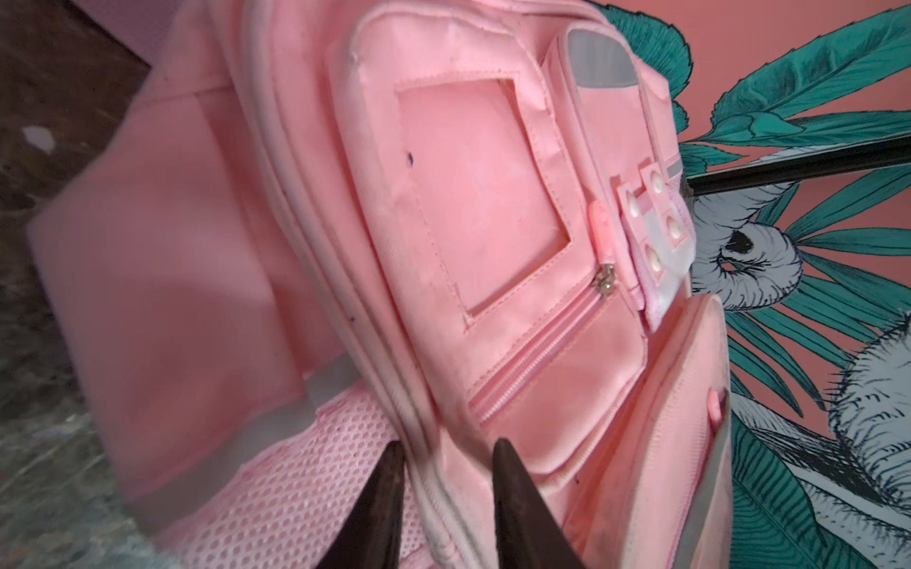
The up/down offset of the bag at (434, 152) from the tool axis, in the gripper's own frame, is 7 centimeters up.
Along where the gripper points, the separation between its tips and the bag is 5 centimeters.
